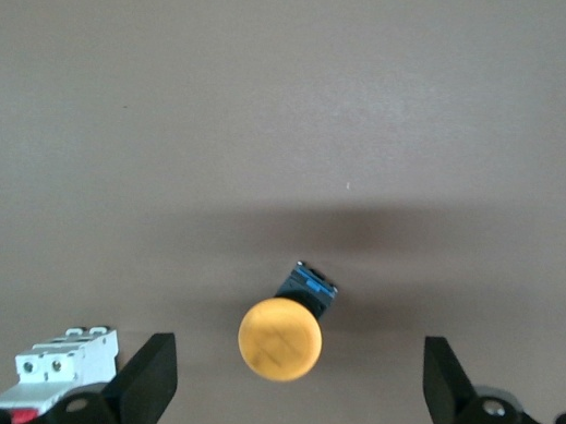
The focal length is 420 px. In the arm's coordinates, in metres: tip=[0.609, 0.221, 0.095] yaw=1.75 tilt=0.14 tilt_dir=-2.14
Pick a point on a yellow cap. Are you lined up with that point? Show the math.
Yellow cap: pixel (280, 338)
Spot straight below the gripper: (315, 320)
Offset right in the image ≈ -0.016 m
Offset up in the image ≈ -0.007 m
Image right, in the arm's axes = (cos(yaw), sin(yaw)) = (cos(1.75), sin(1.75)) = (-0.178, 0.984)
Image up, in the arm's axes = (-sin(yaw), cos(yaw)) = (-0.984, -0.178)
Move = offset right · image right + offset up · image up = -0.016 · (-0.178, 0.984) + (-0.007) · (-0.984, -0.178) = (0.010, -0.014) m
New position = tip + move = (0.609, 0.221) + (0.010, -0.014) = (0.619, 0.207) m
Distance to move = √(0.010² + (-0.014)²) = 0.017 m
Lined up (within 0.02 m)? 0.017 < 0.02, so yes
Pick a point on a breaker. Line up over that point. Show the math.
Breaker: pixel (58, 361)
Spot straight below the gripper: (315, 320)
Offset right in the image ≈ -0.154 m
Offset up in the image ≈ -0.037 m
Image right, in the arm's axes = (cos(yaw), sin(yaw)) = (cos(1.75), sin(1.75)) = (-0.178, 0.984)
Image up, in the arm's axes = (-sin(yaw), cos(yaw)) = (-0.984, -0.178)
Move = offset right · image right + offset up · image up = -0.154 · (-0.178, 0.984) + (-0.037) · (-0.984, -0.178) = (0.064, -0.145) m
New position = tip + move = (0.609, 0.221) + (0.064, -0.145) = (0.673, 0.076) m
Distance to move = √(0.064² + (-0.145)²) = 0.158 m
Lined up before moving (within 0.02 m)? 0.158 ≥ 0.02, so no
